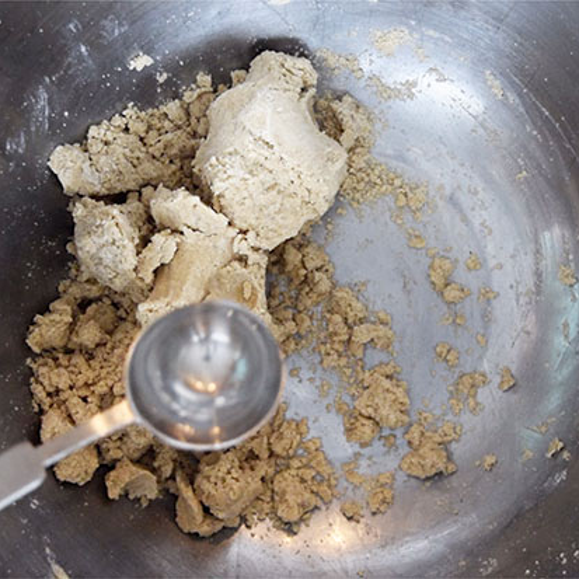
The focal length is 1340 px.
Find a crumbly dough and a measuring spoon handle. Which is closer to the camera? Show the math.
Crumbly dough: at (187, 260), depth ≈ 44.2 cm
Measuring spoon handle: at (11, 477), depth ≈ 35.9 cm
Depths: 35.9 < 44.2
Closer: measuring spoon handle
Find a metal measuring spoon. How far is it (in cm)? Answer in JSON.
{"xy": [163, 397], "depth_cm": 40.9}
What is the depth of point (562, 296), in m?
0.489
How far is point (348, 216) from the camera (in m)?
0.490
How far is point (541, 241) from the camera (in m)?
0.494
